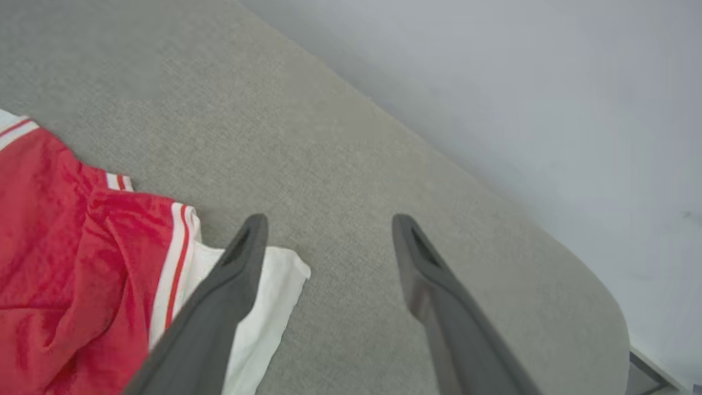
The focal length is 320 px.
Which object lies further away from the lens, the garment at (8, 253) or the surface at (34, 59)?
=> the surface at (34, 59)
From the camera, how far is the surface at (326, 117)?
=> approx. 30.4 cm
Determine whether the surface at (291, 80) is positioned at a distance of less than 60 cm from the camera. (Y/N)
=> Y
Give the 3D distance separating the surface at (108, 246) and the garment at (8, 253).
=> approx. 6.4 cm
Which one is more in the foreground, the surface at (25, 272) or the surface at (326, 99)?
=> the surface at (25, 272)
